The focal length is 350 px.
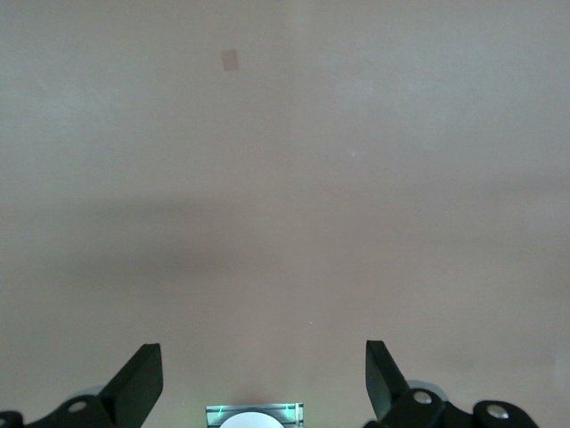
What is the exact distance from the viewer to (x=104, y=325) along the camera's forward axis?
636 mm

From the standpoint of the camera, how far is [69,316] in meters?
0.630

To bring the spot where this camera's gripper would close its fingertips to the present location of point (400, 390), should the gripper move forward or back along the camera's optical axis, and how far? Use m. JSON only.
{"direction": "back", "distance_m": 0.052}

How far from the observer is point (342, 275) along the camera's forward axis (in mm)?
625

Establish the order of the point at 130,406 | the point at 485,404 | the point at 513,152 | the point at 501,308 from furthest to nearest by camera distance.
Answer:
the point at 501,308
the point at 513,152
the point at 130,406
the point at 485,404

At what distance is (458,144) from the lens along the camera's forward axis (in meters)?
0.575

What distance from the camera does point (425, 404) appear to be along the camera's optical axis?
10.0 cm

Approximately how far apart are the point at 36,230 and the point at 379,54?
2.116 ft

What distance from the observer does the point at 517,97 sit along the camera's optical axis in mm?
559

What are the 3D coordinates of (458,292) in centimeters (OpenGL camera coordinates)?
(31.7, -13.8, -63.8)

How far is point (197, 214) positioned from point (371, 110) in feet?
1.110

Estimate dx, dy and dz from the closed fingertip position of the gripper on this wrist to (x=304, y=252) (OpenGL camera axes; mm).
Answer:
(39, 1, -449)

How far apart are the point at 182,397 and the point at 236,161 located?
0.475 metres

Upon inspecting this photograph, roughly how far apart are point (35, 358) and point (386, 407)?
0.763 meters

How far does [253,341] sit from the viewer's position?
65.2 centimetres

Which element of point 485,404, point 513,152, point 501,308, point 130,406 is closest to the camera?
point 485,404

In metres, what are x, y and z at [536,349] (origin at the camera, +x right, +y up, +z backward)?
(0.488, -0.259, -0.671)

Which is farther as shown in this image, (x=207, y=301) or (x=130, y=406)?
(x=207, y=301)

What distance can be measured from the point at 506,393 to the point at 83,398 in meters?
0.831

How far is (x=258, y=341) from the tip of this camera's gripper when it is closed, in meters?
0.519

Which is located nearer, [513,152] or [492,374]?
[513,152]

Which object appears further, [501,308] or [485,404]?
[501,308]

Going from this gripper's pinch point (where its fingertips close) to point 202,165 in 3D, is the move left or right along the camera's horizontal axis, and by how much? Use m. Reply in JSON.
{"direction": "left", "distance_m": 0.131}

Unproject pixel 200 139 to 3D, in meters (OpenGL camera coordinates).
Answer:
(-0.142, 0.128, -0.563)

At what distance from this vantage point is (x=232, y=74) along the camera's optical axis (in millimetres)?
541

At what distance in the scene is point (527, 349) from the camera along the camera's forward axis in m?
0.670

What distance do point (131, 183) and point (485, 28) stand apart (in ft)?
2.034
